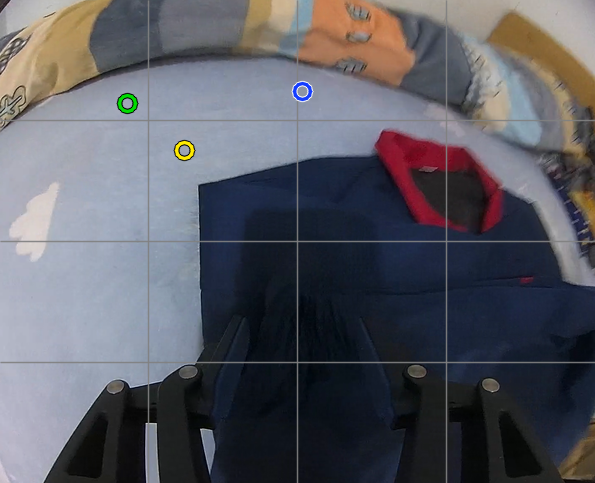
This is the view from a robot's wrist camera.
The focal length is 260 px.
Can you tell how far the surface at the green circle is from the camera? roughly 224 mm
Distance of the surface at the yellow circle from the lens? roughly 204 mm
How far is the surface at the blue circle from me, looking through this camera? roughly 280 mm
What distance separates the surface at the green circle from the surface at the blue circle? roughly 215 mm
